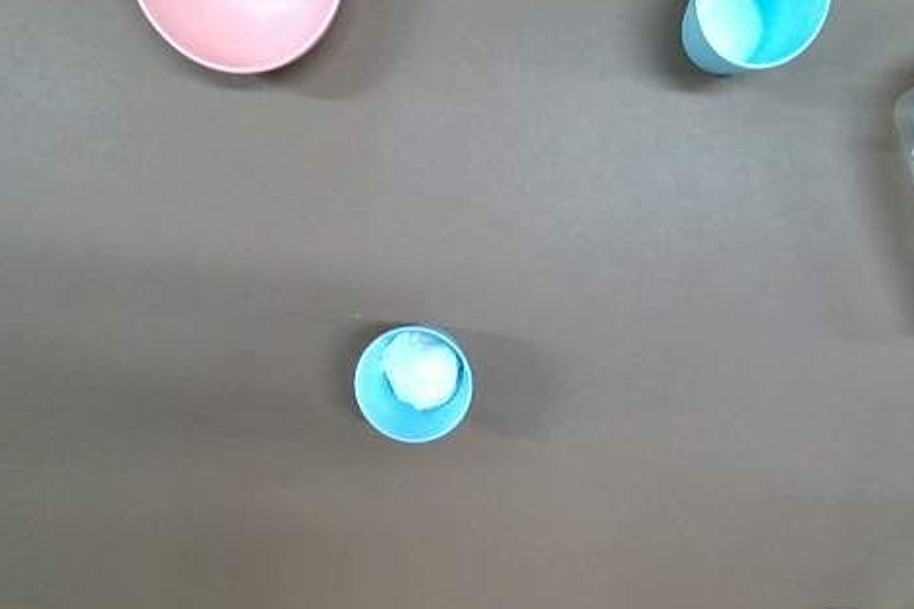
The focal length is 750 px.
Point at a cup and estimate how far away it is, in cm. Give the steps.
Location: (760, 4)
Endpoints: (686, 11), (828, 11)
Apparent size = 828 - 686 = 142 px
Actual size ≈ 8.5 cm
Depth = focal length · actual size / apparent size = 750 · 8.5 / 142 = 44.9 cm
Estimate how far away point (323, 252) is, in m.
0.537
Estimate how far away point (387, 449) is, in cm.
57.6
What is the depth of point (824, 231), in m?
0.526
